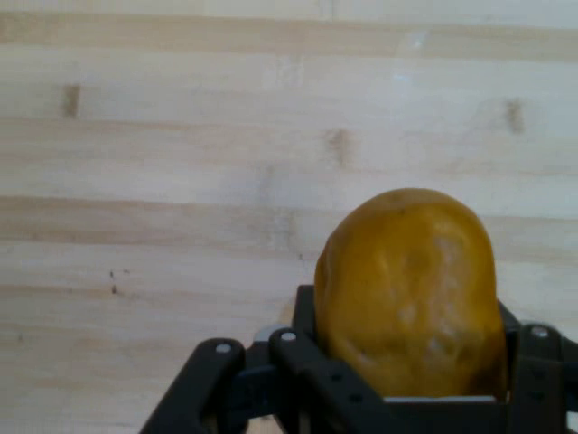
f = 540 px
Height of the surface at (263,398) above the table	129 mm.
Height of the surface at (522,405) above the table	162 mm.
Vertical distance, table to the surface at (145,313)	0 mm.
